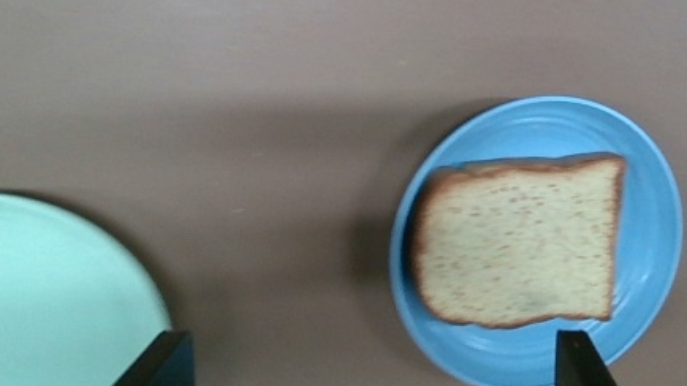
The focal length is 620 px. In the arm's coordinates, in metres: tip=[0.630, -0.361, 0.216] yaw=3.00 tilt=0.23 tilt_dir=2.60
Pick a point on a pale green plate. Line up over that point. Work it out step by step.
Pale green plate: at (0, 312)
Where the gripper would land: (322, 153)
Offset right in the picture ≈ -0.185 m
Offset up in the picture ≈ -0.076 m
Picture right, in the arm's axes = (cos(yaw), sin(yaw)) = (cos(3.00), sin(3.00)) = (-0.990, 0.141)
Picture up, in the arm's axes = (-sin(yaw), cos(yaw)) = (-0.141, -0.990)
Move = offset right × picture right + offset up × picture up = -0.185 × (-0.990, 0.141) + (-0.076) × (-0.141, -0.990) = (0.194, 0.049) m
New position = tip + move = (0.630, -0.361) + (0.194, 0.049) = (0.824, -0.312) m
Distance to move = √(0.194² + 0.049²) = 0.200 m
Already lined up (within 0.02 m)? 0.200 ≥ 0.02, so no
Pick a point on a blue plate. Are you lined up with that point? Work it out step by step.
Blue plate: at (656, 211)
Where the gripper would land: (322, 153)
Offset right in the picture ≈ 0.222 m
Offset up in the picture ≈ -0.054 m
Picture right, in the arm's axes = (cos(yaw), sin(yaw)) = (cos(3.00), sin(3.00)) = (-0.990, 0.141)
Picture up, in the arm's axes = (-sin(yaw), cos(yaw)) = (-0.141, -0.990)
Move = offset right × picture right + offset up × picture up = 0.222 × (-0.990, 0.141) + (-0.054) × (-0.141, -0.990) = (-0.212, 0.085) m
New position = tip + move = (0.630, -0.361) + (-0.212, 0.085) = (0.418, -0.276) m
Distance to move = √((-0.212)² + 0.085²) = 0.228 m
Lined up (within 0.02 m)? 0.228 ≥ 0.02, so no
